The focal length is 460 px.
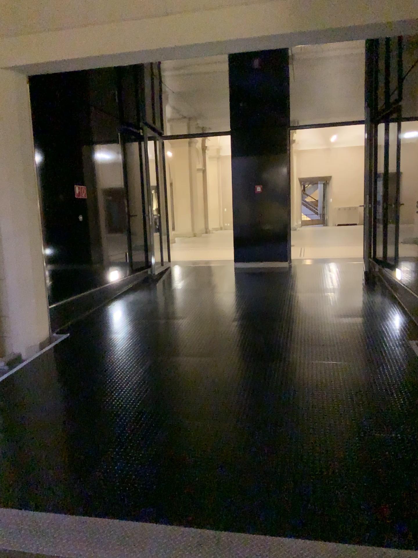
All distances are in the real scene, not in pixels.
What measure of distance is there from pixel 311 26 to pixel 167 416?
3.39 metres

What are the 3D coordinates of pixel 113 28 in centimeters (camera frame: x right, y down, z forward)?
(-88, -226, 429)

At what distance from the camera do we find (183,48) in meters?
4.24

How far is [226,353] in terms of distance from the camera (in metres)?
4.32

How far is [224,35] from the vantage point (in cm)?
412

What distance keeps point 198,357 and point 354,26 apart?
3157 mm

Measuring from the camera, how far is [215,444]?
2.85 meters

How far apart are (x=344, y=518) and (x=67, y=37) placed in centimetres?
440

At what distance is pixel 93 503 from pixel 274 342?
252 centimetres

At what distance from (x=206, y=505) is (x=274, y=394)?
1303 mm

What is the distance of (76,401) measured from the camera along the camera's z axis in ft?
11.6

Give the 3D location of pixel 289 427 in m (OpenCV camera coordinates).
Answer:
(0.53, 1.00, 2.99)

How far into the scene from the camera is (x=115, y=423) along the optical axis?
3.16 m

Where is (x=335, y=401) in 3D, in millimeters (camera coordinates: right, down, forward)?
(905, 911, 3297)

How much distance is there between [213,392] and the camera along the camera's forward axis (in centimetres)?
358

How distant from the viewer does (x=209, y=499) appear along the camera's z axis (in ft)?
7.69

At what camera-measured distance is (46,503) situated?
7.90 feet
